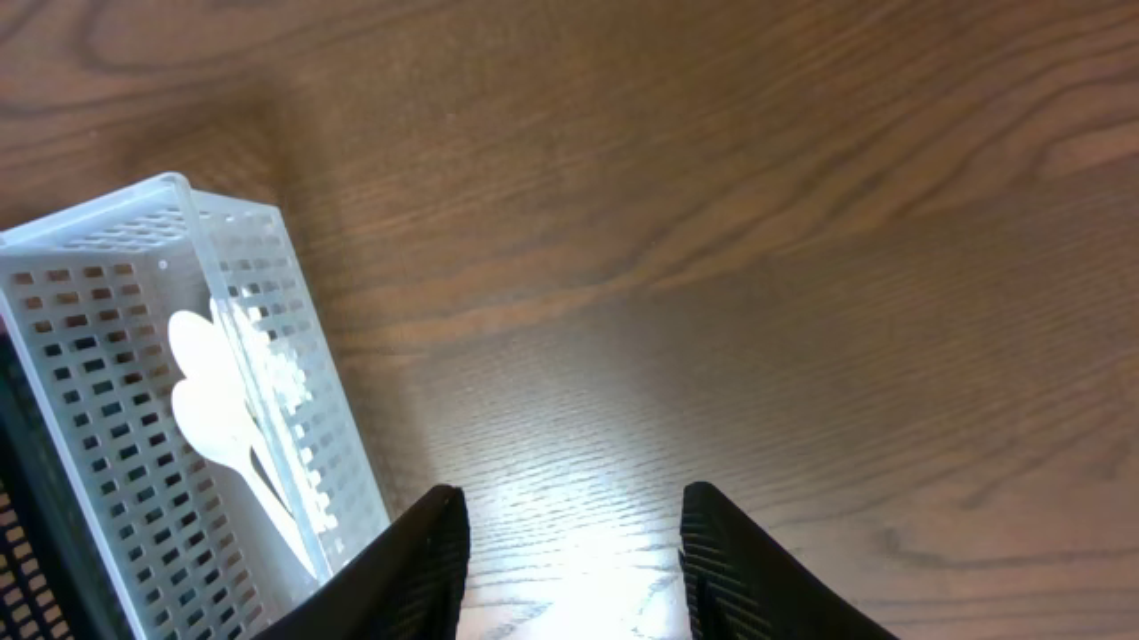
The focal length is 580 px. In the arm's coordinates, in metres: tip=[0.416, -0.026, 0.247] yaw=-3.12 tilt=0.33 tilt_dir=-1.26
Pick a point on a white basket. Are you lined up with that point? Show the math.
White basket: at (168, 248)
Spot straight below the gripper: (608, 327)
Error right in the image ≈ -0.278 m
Error up in the image ≈ 0.047 m
Image right, in the arm's axes = (cos(yaw), sin(yaw)) = (cos(-3.12), sin(-3.12)) = (-1.000, -0.022)
Image up, in the arm's axes = (-sin(yaw), cos(yaw)) = (0.022, -1.000)
Move = error right × image right + error up × image up = -0.278 × (-1.000, -0.022) + 0.047 × (0.022, -1.000) = (0.279, -0.041) m
Goal = tip + move = (0.416, -0.026) + (0.279, -0.041) = (0.695, -0.067) m
Distance to move = √(0.279² + (-0.041)²) = 0.282 m
Lined up (within 0.02 m)? 0.282 ≥ 0.02, so no
